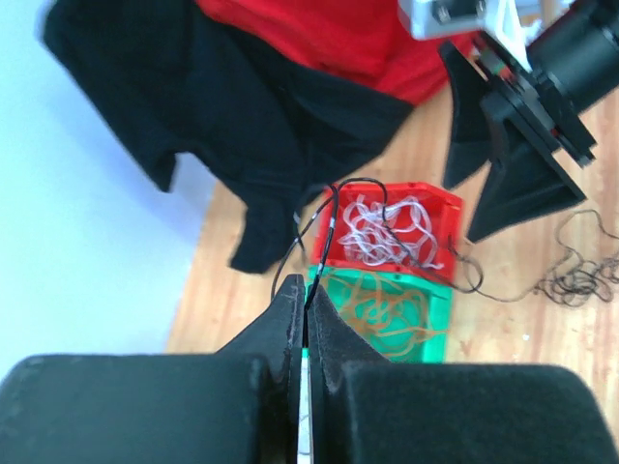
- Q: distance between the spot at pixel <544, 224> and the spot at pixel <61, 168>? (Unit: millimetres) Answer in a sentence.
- distance from the spot at pixel <544, 224> to the spot at pixel <61, 168> is roughly 643 millimetres
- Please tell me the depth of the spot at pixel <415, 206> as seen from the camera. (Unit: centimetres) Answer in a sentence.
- The distance from the camera to the spot at pixel <415, 206> is 57.4 centimetres.
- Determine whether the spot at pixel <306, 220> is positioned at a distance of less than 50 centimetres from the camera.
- no
